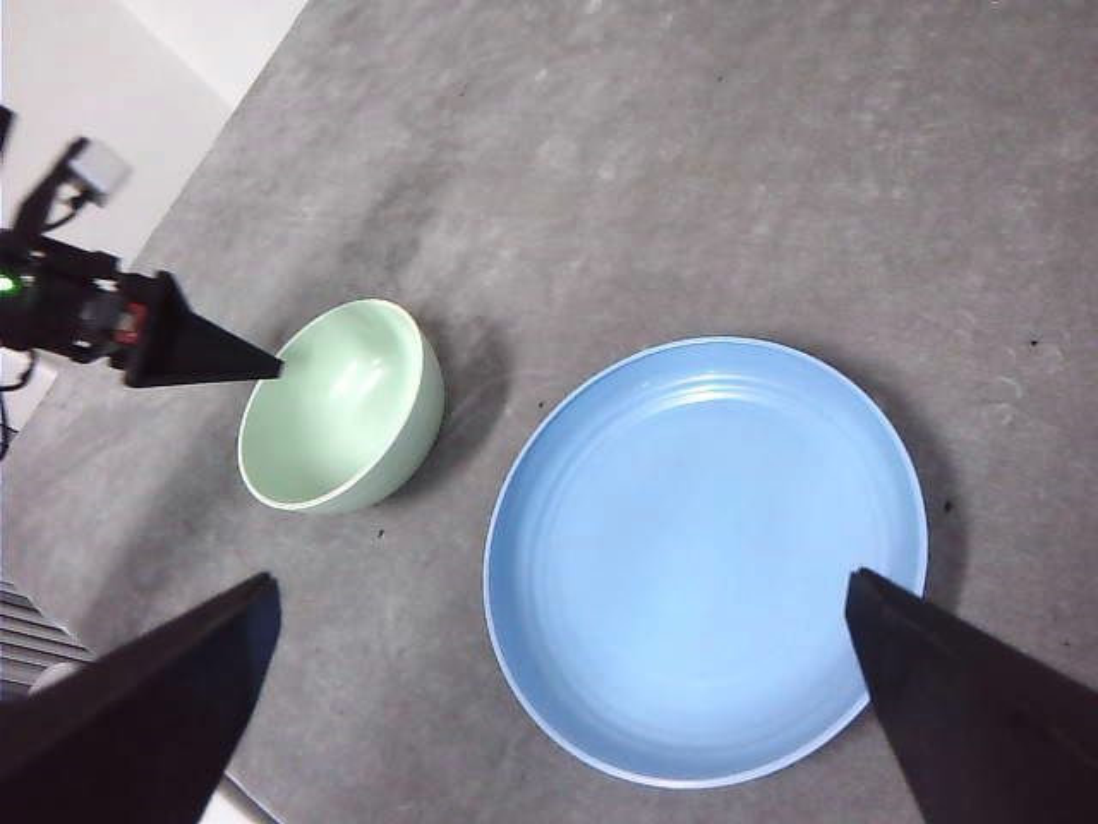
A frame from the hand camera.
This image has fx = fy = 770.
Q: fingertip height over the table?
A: 22.4 cm.
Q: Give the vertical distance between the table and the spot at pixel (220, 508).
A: 0.0 cm.
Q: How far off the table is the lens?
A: 33.2 cm.
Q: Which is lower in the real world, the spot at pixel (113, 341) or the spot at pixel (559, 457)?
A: The spot at pixel (559, 457).
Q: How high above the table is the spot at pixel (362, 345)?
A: 1.9 cm.
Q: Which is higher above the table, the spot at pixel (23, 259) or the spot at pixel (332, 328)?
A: The spot at pixel (23, 259).
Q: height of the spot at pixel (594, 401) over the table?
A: 2.0 cm.
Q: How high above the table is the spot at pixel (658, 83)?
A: 0.0 cm.
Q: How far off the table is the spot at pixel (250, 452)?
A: 4.9 cm.
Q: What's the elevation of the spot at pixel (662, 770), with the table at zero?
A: 1.8 cm.
